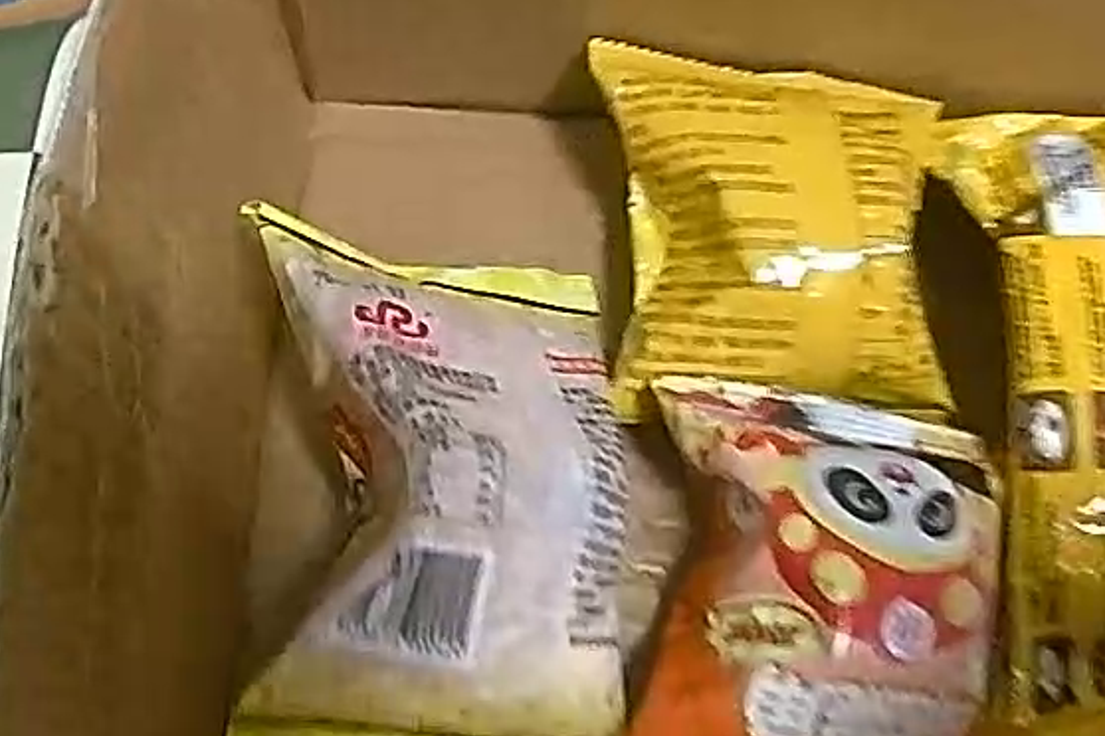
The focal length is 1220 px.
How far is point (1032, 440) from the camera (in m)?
0.247
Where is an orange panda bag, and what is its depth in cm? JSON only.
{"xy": [822, 598], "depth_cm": 22.6}
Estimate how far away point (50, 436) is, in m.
0.180
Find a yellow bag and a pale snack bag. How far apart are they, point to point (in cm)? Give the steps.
Yellow bag: pixel (769, 224), depth: about 25.0 cm
Pale snack bag: pixel (464, 519), depth: about 21.1 cm
Gap in the image plane: about 8.7 cm
Depth gap = 25.0 - 21.1 = 3.9 cm
Total distance = sqrt(gap in the image plane^2 + depth gap^2) = sqrt(8.7^2 + 3.9^2) = 9.5 cm
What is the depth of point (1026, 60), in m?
0.265
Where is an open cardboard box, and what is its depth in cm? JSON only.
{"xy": [147, 363], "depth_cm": 21.3}
